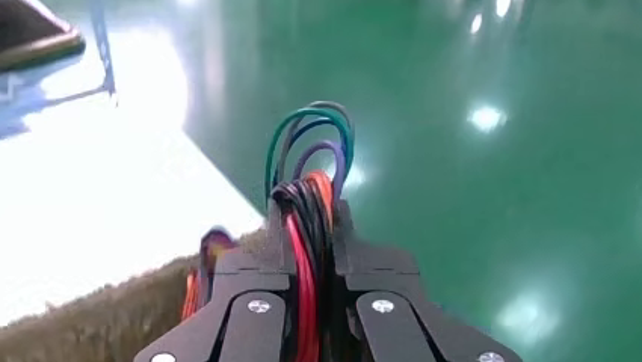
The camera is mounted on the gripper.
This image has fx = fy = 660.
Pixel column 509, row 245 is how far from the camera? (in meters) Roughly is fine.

1.83 m

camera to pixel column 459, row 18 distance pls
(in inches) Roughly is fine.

119 in

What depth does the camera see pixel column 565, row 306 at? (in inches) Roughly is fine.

65 in

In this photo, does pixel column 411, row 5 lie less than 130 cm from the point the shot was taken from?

no

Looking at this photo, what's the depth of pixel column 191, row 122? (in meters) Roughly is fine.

2.25 m

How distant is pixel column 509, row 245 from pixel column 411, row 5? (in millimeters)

1641 mm

